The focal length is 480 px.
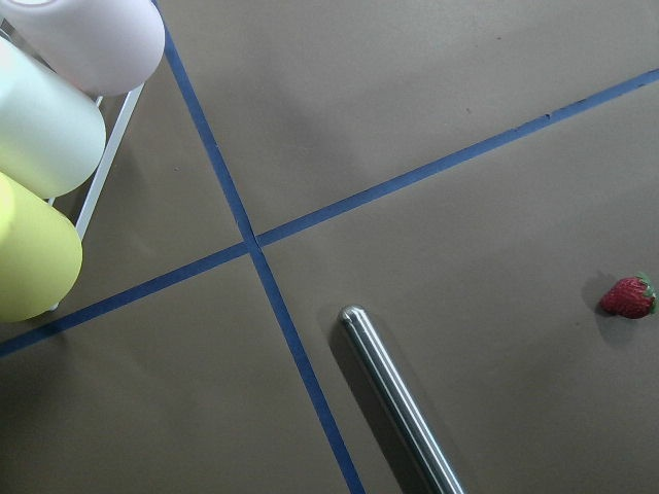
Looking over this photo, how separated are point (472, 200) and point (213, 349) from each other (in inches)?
9.19

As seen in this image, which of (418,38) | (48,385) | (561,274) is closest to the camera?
(48,385)

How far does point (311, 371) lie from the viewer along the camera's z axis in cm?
35.9

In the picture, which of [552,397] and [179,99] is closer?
[552,397]

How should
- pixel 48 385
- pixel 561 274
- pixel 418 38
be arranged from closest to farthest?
pixel 48 385 < pixel 561 274 < pixel 418 38

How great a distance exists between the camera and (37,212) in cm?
24.5

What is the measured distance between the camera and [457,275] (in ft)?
1.23

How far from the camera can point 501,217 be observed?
0.38 m

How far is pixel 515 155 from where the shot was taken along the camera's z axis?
1.287ft

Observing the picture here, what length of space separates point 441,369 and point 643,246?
194mm

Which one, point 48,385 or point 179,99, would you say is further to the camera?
point 179,99

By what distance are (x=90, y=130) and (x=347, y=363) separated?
0.769ft

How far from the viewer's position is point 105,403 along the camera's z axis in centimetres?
34.8

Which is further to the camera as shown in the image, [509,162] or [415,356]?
[509,162]

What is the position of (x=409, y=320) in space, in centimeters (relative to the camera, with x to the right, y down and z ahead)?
(6.1, 5.5, 36.8)

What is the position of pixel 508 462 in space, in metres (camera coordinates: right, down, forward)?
(0.132, 0.158, 0.354)

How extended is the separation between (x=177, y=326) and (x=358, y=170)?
0.610 feet

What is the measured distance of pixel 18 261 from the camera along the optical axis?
232 millimetres

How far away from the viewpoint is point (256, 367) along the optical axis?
0.36 m

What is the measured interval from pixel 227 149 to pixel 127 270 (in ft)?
0.40

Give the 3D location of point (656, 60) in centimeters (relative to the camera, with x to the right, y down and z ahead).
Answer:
(28.3, -16.4, 41.1)

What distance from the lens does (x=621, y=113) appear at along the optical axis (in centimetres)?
40.2

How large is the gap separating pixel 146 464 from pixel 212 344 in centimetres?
9.6
